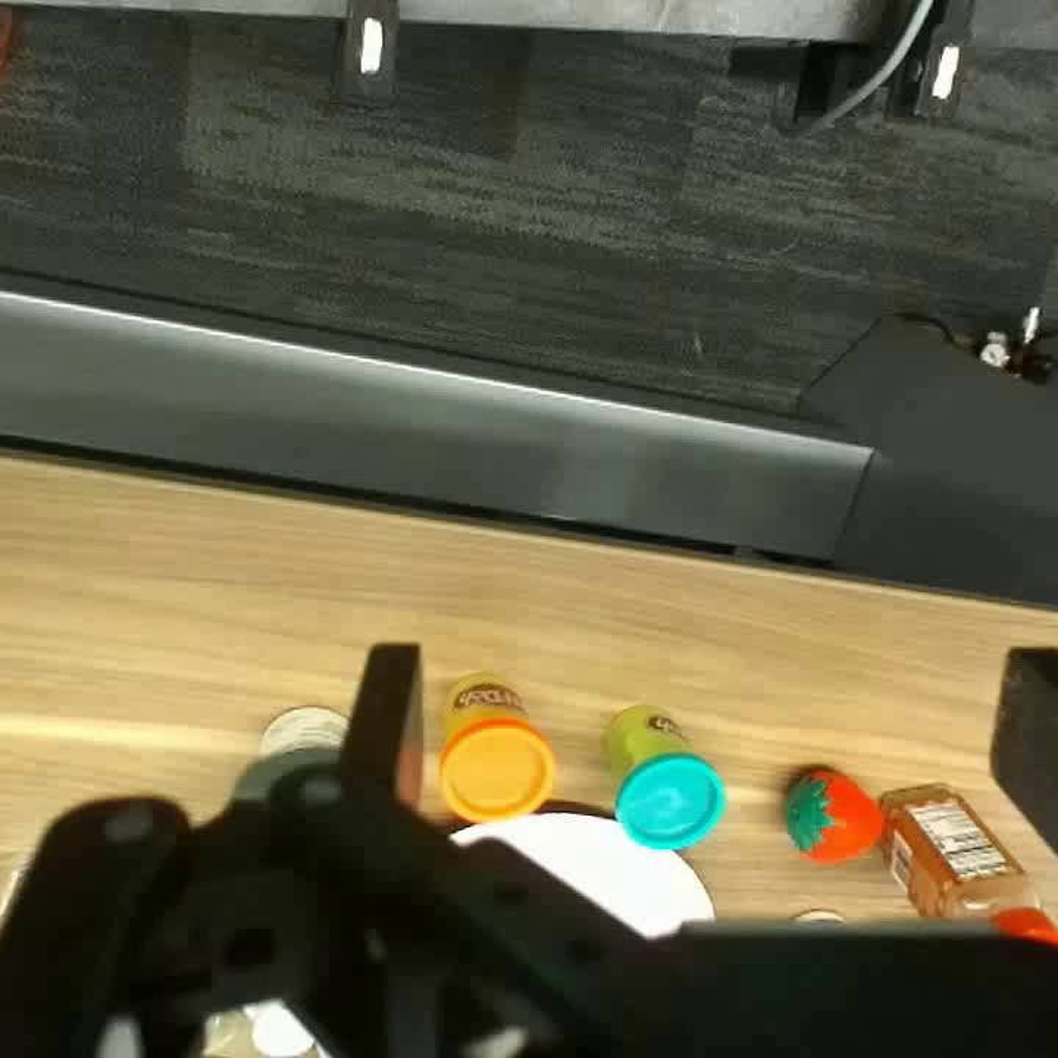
The orange lid at (495, 758) width? Answer in a sentence.

The width across the orange lid at (495, 758) works out to 50 mm.

